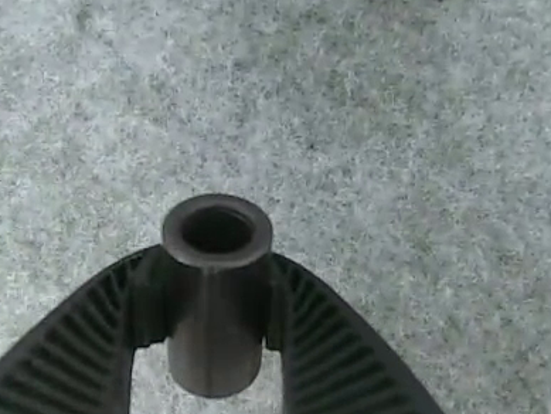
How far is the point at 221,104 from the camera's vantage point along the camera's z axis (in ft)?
0.641

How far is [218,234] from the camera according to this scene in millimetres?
126

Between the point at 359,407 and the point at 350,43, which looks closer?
the point at 359,407

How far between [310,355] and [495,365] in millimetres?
110

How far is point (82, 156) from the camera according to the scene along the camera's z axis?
20.1cm

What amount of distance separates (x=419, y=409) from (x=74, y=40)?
0.158 m

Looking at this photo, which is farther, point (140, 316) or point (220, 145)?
point (220, 145)

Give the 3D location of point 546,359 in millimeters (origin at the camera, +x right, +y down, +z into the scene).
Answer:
(78, 44, 192)

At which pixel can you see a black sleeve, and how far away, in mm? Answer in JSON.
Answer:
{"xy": [217, 289], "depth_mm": 112}

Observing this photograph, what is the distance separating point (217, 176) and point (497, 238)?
3.36 inches

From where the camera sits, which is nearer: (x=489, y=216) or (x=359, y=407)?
(x=359, y=407)

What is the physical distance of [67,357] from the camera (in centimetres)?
9.8

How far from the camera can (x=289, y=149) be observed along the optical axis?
195mm

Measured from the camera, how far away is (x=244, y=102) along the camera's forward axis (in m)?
0.195

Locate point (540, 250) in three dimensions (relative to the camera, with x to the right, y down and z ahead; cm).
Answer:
(7.7, 1.2, 19.0)

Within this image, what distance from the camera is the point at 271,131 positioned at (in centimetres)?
19.5

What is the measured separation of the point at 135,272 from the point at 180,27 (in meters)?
0.100

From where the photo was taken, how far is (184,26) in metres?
0.194
